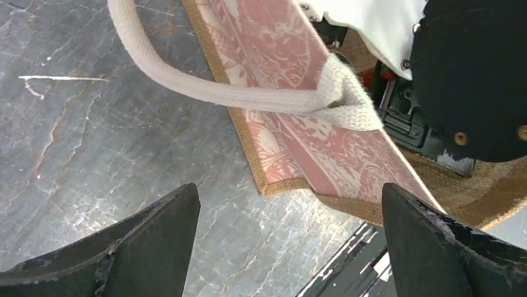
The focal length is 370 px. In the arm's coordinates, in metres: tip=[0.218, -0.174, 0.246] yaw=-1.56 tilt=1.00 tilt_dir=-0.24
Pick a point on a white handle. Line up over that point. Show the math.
White handle: pixel (339, 101)
Spot straight below the gripper: (209, 176)
Gap right in the picture ≈ 0.019 m
Gap up in the picture ≈ 0.035 m
Picture right, in the arm's axes = (cos(yaw), sin(yaw)) = (cos(-1.56), sin(-1.56)) = (0.011, -1.000)
Picture up, in the arm's axes = (-sin(yaw), cos(yaw)) = (1.000, 0.011)
Move = gap right · picture right + gap up · picture up = 0.019 · (0.011, -1.000) + 0.035 · (1.000, 0.011) = (0.035, -0.019) m
Target = tip + move = (0.218, -0.174) + (0.035, -0.019) = (0.253, -0.193) m
Distance to move = √(0.035² + (-0.019)²) = 0.040 m
Lined up before moving (within 0.02 m)? 0.040 ≥ 0.02, so no
